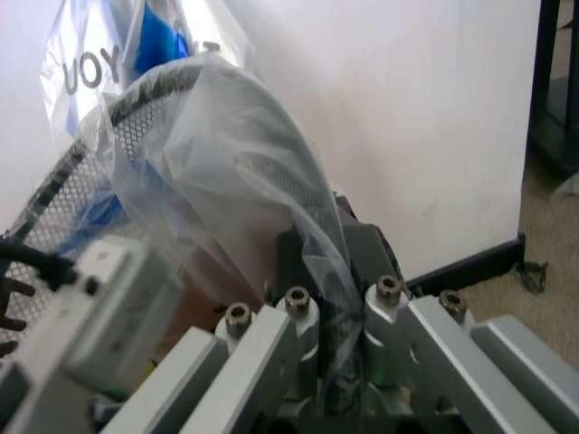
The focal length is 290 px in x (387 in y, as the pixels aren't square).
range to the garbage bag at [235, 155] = 0.122 metres
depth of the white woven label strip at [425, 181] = No white woven label strip in this image
